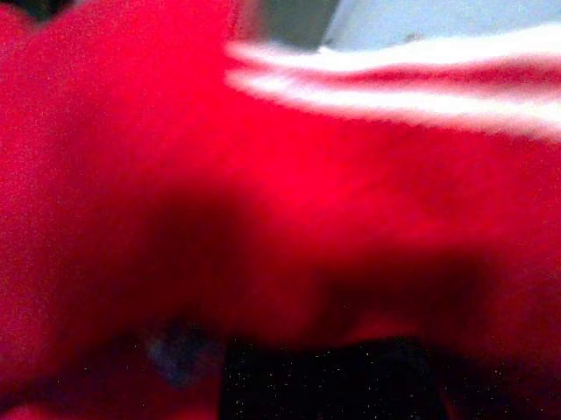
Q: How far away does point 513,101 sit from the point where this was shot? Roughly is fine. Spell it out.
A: six centimetres
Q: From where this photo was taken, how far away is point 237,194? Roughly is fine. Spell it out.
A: six centimetres
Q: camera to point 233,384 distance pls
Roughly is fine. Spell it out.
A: six centimetres
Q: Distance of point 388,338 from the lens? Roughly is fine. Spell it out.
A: six centimetres
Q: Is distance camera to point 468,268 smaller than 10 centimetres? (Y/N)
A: Y
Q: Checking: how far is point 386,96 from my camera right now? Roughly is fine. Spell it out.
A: seven centimetres
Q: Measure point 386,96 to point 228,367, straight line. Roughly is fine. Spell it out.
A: six centimetres
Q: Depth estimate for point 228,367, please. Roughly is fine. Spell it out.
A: six centimetres
